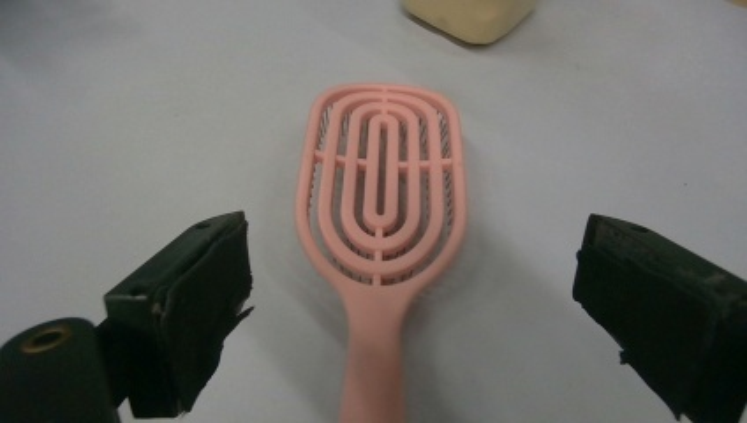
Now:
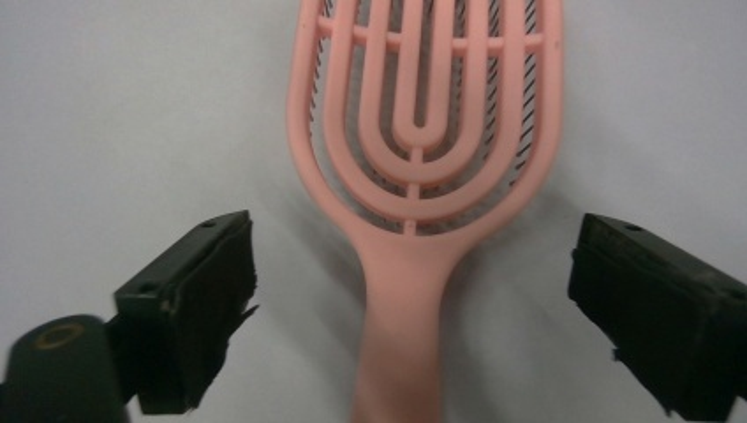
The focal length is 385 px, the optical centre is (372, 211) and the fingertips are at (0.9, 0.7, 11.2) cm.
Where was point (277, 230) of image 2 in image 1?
[281, 295]
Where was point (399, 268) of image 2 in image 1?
[370, 307]
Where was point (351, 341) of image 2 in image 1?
[337, 369]
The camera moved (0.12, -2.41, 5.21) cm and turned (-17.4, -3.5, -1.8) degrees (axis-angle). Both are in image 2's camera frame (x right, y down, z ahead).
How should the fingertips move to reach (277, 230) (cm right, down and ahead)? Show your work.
Same point in image 1: (281, 295)
Lens distortion: small
With the camera's turn undone = (281, 295) rotated by (17.4, 3.5, 1.8) degrees = (306, 174)
Shift in y = 174 - 230 = -56 px
Pixels from centre = 174 - 211 = -37 px
Depth = (focal length × move down - pixels from centre × move ahead) / shift = (385 × (-2.41) - (-37) × 5.21) / (-56) = (-927.85 - (-192.77)) / (-56) = -735.08 / (-56) = 13.1 cm
Right of the camera = (x - centre x) × depth / focal length = (277 - 372) × 13.1 / 385 = -3.2 cm
Down from the camera = (y - centre y) × depth / focal length = (230 - 211) × 13.1 / 385 = 0.6 cm
From the fingertips = (right, down, depth) - fingertips = (-3.2, 0.6, 13.1) - (0.9, 0.7, 11.2) = (-4.1, -0.1, 1.9) cm
Would closing now pinch that exact spot? no
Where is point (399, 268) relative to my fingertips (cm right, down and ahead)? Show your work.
Same point in image 1: (370, 307)
Lens distortion: small
With the camera's turn undone = (370, 307) rotated by (17.4, 3.5, 1.8) degrees = (392, 188)
Shift in y = 188 - 268 = -80 px
Pixels from centre = 188 - 211 = -23 px
Depth = (focal length × move down - pixels from centre × move ahead) / shift = (385 × (-2.41) - (-23) × 5.21) / (-80) = (-927.85 - (-119.83)) / (-80) = -808.02 / (-80) = 10.1 cm
Right of the camera = (x - centre x) × depth / focal length = (399 - 372) × 10.1 / 385 = 0.7 cm
Down from the camera = (y - centre y) × depth / focal length = (268 - 211) × 10.1 / 385 = 1.5 cm
From the fingertips = (right, down, depth) - fingertips = (0.7, 1.5, 10.1) - (0.9, 0.7, 11.2) = (-0.2, 0.8, -1.1) cm
Would closing now pinch that exact spot? yes
